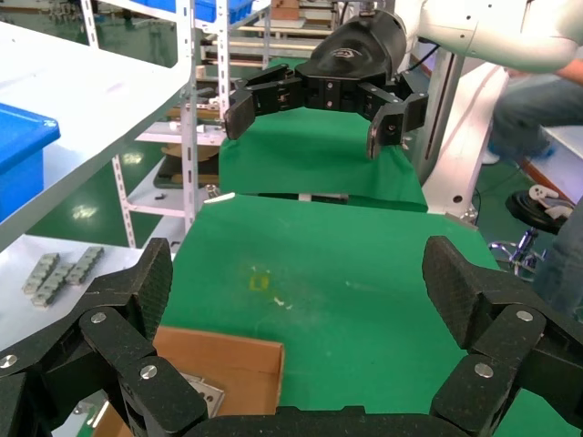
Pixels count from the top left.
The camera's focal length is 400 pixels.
The spot at <77, 35> appears at a camera distance of 4318 millimeters.
In camera coordinates, the spot at <54, 116> has a depth of 474 millimeters.
The spot at <311, 138> is at a depth of 1375 millimeters.
Going straight from the spot at <76, 262> to the spot at <54, 116> covers 463 millimeters.
The camera is separated from the spot at <76, 262> by 838 millimeters.
The real-world distance between the spot at <311, 138> and the spot at <375, 238> is approximately 645 millimeters.
From the lens, the spot at <175, 188> is about 1916 millimeters away.
